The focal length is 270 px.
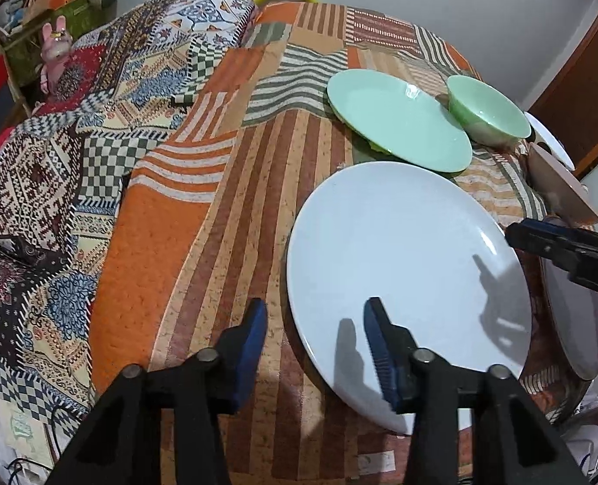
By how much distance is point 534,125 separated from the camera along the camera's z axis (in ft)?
1.073

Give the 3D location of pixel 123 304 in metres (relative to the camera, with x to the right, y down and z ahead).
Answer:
(-0.113, 0.040, 0.141)

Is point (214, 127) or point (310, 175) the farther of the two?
point (214, 127)

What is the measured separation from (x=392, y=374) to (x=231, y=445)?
0.301 ft

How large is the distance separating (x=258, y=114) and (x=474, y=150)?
27.4cm

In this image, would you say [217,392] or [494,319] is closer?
[217,392]

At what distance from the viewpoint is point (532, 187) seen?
0.238 m

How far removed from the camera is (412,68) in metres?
0.384

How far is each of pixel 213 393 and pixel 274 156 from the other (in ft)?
0.583

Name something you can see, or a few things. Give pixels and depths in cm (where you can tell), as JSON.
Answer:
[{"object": "pale blue plate", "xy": [403, 269], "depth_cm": 16.6}, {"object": "patterned blanket", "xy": [57, 173]}, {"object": "patchwork tablecloth", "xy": [178, 239], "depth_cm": 18.2}]

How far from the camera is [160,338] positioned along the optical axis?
5.36 inches

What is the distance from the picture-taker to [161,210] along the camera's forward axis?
19.5 cm

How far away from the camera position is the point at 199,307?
0.155 metres

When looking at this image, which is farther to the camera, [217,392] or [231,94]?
[231,94]

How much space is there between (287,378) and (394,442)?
71 mm

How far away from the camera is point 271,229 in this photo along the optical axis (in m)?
0.169

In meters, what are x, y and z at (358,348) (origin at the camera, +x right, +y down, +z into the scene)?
(0.030, 0.054, 0.126)

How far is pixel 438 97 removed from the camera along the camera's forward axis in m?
0.320
